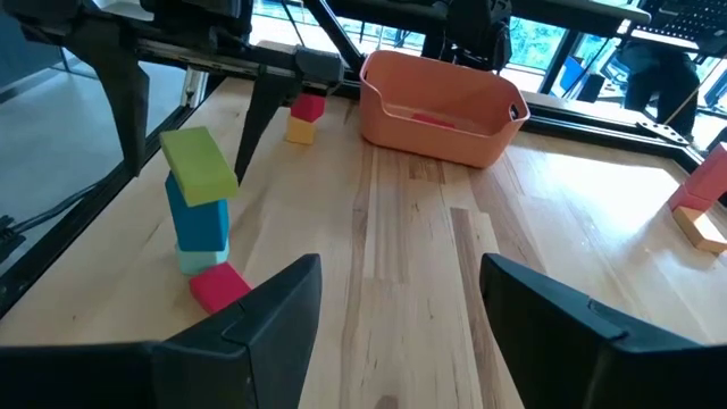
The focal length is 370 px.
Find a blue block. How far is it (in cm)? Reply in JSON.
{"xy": [200, 220], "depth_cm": 24.0}
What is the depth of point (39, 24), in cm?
19.5
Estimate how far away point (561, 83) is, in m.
2.578
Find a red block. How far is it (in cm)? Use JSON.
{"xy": [218, 288], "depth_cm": 26.0}
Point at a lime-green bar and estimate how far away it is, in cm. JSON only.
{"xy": [206, 177], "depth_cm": 20.9}
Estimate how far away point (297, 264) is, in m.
0.099
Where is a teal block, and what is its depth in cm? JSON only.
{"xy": [195, 260], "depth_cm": 26.7}
